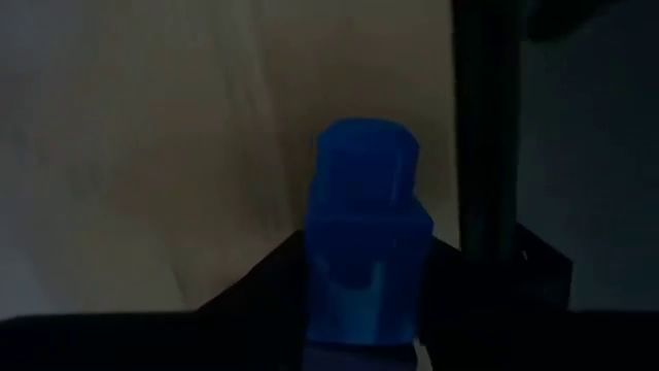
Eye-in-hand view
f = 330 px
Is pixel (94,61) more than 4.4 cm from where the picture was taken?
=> yes
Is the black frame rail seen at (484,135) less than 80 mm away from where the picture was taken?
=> no
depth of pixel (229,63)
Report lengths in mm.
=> 98 mm
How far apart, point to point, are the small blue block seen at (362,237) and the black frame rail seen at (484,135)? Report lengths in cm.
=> 6.0 cm
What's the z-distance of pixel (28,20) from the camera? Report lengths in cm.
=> 9.1 cm
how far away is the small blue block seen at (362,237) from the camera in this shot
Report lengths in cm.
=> 8.1 cm
